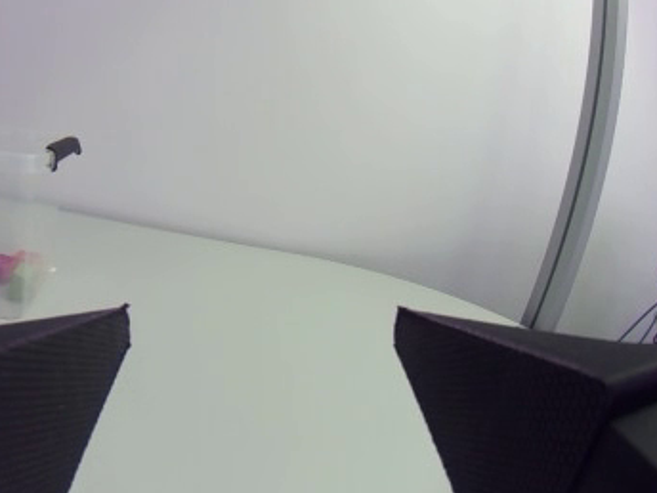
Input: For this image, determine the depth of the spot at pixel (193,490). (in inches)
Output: Depth: 10.2 in.
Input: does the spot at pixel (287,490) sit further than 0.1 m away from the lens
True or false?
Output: True.
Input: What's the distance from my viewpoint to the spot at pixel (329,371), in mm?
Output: 455 mm from the camera.
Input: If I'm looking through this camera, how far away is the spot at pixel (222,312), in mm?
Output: About 522 mm.
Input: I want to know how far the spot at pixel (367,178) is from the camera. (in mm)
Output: Looks like 816 mm.
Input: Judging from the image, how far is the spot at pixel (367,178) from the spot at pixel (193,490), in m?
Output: I'd say 0.653 m.
